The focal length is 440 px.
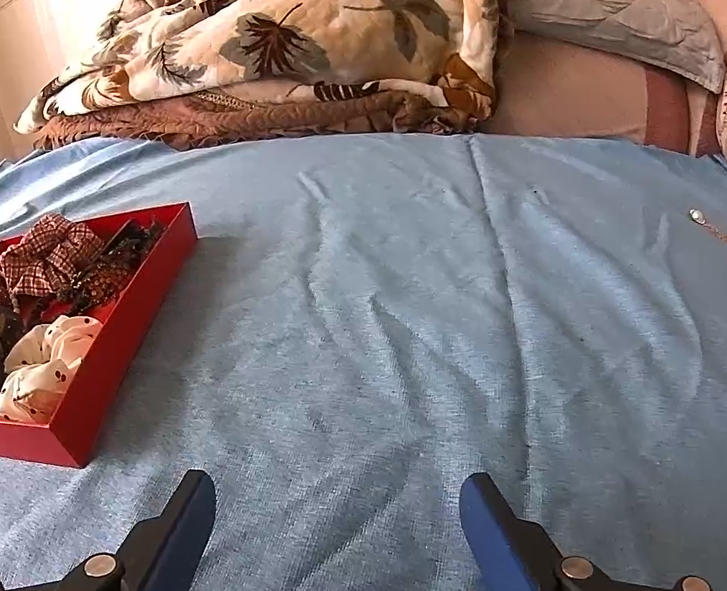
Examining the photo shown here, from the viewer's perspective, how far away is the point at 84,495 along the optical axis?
0.164m

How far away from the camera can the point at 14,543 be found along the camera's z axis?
137mm

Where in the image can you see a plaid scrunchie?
(54,253)

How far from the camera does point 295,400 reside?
215 millimetres

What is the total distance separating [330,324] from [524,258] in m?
0.154

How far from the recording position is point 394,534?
0.153 metres

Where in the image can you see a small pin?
(716, 228)

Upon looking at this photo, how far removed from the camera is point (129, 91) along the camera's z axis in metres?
0.554

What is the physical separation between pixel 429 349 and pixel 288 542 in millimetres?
130

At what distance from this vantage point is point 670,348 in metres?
0.227

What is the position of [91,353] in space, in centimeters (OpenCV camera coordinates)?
(-14.3, 2.6, 19.9)

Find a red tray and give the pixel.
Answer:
(115, 354)

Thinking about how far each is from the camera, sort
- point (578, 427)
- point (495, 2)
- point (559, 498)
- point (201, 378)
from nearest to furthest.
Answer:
1. point (559, 498)
2. point (578, 427)
3. point (201, 378)
4. point (495, 2)

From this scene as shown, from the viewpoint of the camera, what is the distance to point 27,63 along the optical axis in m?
0.840

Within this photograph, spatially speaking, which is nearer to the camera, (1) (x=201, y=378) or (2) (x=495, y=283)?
(1) (x=201, y=378)

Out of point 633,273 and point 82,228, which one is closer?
point 633,273

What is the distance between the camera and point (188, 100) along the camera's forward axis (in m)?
0.580

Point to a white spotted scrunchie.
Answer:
(46, 360)

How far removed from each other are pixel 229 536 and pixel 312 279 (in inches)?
7.26

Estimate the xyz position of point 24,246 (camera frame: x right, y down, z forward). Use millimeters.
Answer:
(-277, -52, 283)

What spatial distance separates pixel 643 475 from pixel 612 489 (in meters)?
0.020
